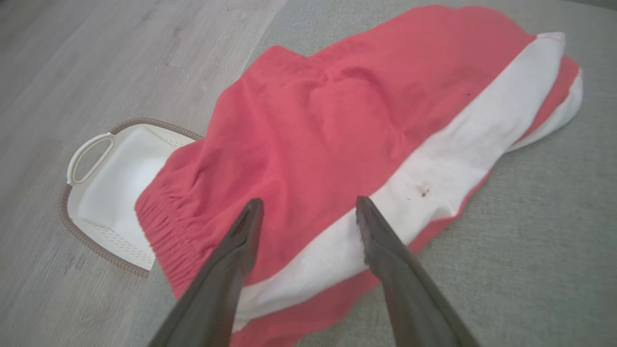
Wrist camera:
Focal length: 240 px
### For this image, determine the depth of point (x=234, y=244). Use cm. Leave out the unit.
8.0

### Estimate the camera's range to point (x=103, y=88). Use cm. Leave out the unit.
70.6

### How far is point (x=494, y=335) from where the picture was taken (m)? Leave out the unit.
0.113

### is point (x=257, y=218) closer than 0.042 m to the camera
No

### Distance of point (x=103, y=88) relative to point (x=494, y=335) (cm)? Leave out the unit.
101.3

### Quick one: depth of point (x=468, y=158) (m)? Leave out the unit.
0.133

